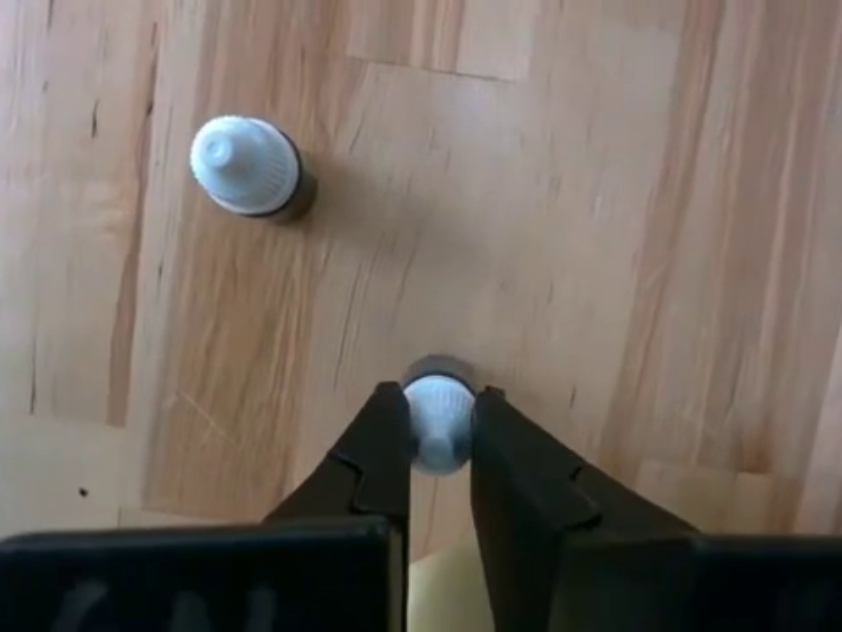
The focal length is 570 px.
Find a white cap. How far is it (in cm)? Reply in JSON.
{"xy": [242, 151], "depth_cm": 9.3}
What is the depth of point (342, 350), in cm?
14.2
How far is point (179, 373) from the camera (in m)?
0.142
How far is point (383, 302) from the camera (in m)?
0.141
